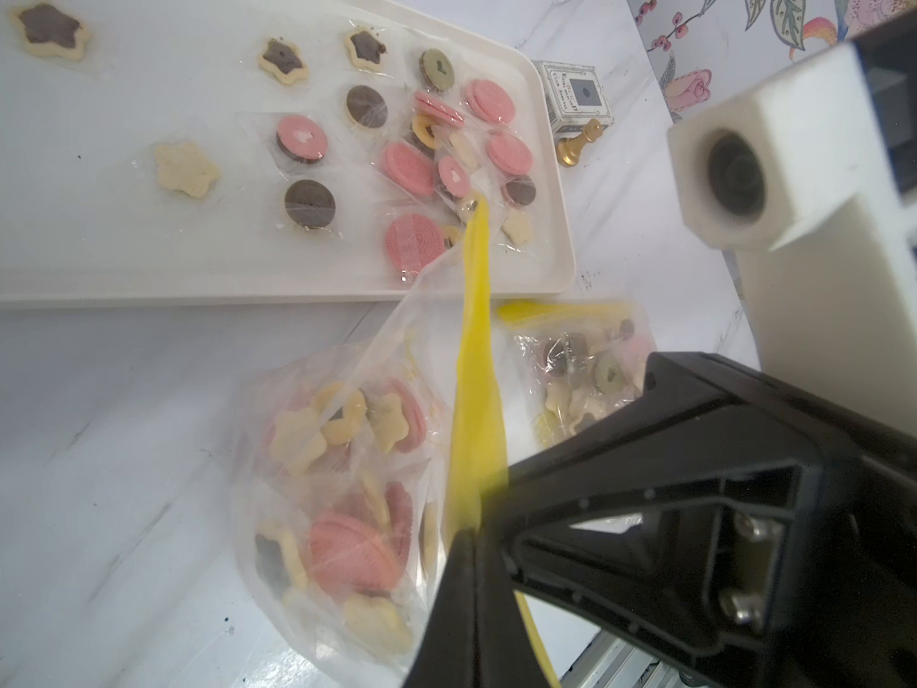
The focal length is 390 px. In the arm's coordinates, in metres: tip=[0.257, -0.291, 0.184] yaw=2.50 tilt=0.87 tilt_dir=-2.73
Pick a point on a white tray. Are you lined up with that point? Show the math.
White tray: at (48, 227)
Going straight down, the gripper lands at: (337, 489)
Offset right in the image ≈ -0.150 m
Offset up in the image ≈ 0.122 m
Image right, in the arm's axes = (cos(yaw), sin(yaw)) = (cos(2.50), sin(2.50)) = (-0.801, 0.598)
Image up, in the arm's axes = (-sin(yaw), cos(yaw)) = (-0.598, -0.801)
Move = offset right · image right + offset up · image up = -0.150 · (-0.801, 0.598) + 0.122 · (-0.598, -0.801) = (0.047, -0.187) m
Goal = tip + move = (0.257, -0.291) + (0.047, -0.187) = (0.304, -0.478) m
Length of the move = √(0.047² + (-0.187)²) = 0.193 m
Lined up (within 0.02 m)? 0.193 ≥ 0.02, so no
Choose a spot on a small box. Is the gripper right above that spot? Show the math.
Small box: at (571, 84)
Going straight down, the gripper lands at: (337, 489)
Offset right in the image ≈ 0.200 m
Offset up in the image ≈ 0.369 m
Image right, in the arm's axes = (cos(yaw), sin(yaw)) = (cos(2.50), sin(2.50)) = (-0.801, 0.598)
Image up, in the arm's axes = (-sin(yaw), cos(yaw)) = (-0.598, -0.801)
Move = offset right · image right + offset up · image up = 0.200 · (-0.801, 0.598) + 0.369 · (-0.598, -0.801) = (-0.381, -0.176) m
Goal = tip + move = (0.257, -0.291) + (-0.381, -0.176) = (-0.124, -0.467) m
Length of the move = √((-0.381)² + (-0.176)²) = 0.420 m
Lined up (within 0.02 m)? 0.420 ≥ 0.02, so no
